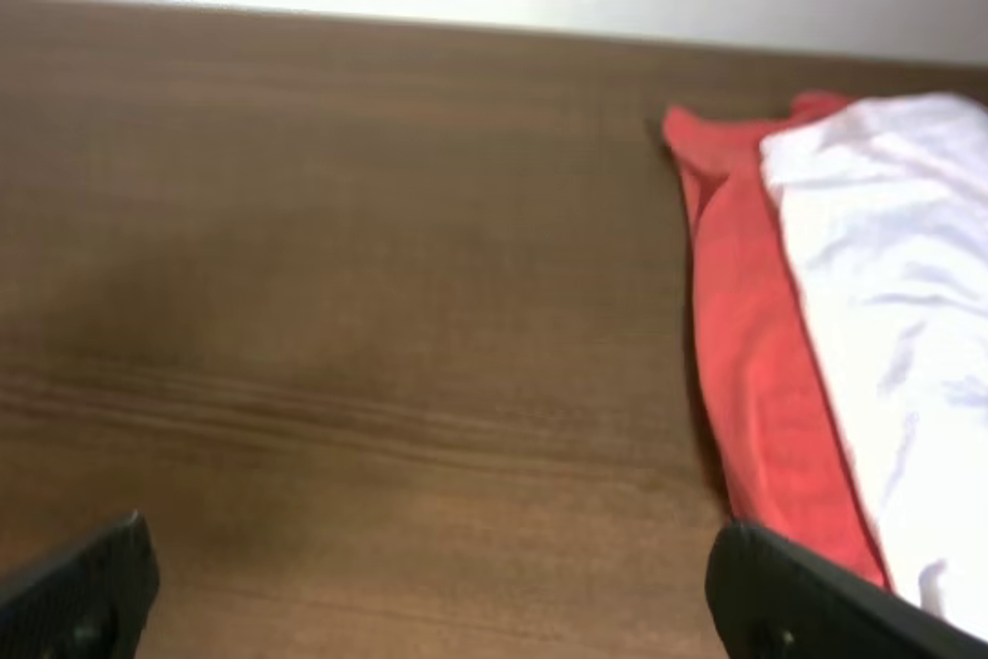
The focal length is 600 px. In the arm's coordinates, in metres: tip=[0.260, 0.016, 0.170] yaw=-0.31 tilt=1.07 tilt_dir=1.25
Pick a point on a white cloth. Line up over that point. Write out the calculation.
White cloth: pixel (895, 176)
Going straight down, the gripper lands: below the image
Error right in the image ≈ 0.305 m
Error up in the image ≈ 0.284 m
Image right, in the arm's axes = (cos(yaw), sin(yaw)) = (cos(-0.31), sin(-0.31)) = (0.952, -0.305)
Image up, in the arm's axes = (-sin(yaw), cos(yaw)) = (0.305, 0.952)
Move = error right × image right + error up × image up = 0.305 × (0.952, -0.305) + 0.284 × (0.305, 0.952) = (0.377, 0.177) m
Target = tip + move = (0.260, 0.016) + (0.377, 0.177) = (0.637, 0.193) m
Length of the move = √(0.377² + 0.177²) = 0.416 m
Lined up to begin with (within 0.02 m)? 0.416 ≥ 0.02, so no
